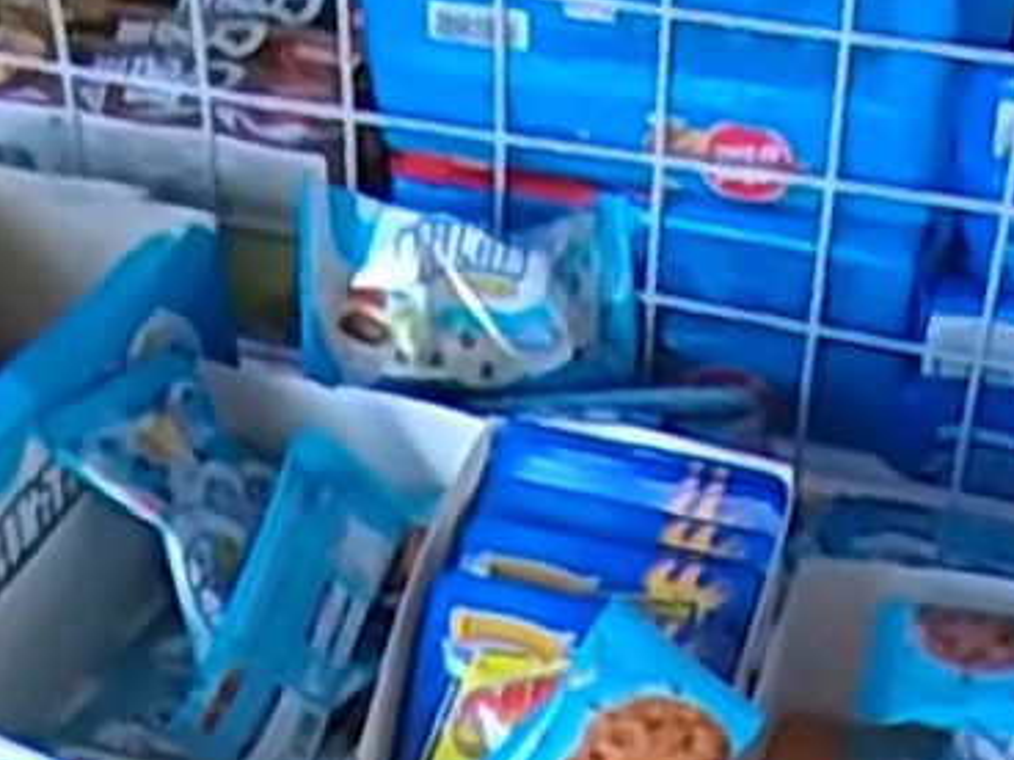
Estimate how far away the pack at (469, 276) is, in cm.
74.3
